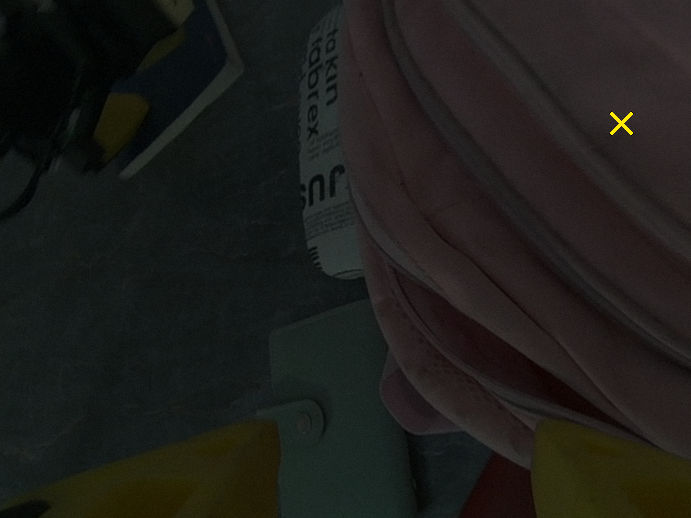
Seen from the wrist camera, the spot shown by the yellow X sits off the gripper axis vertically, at 3.5 cm up.
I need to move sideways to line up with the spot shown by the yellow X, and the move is 6.2 cm to the right.
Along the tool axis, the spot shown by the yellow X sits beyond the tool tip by 8.6 cm.
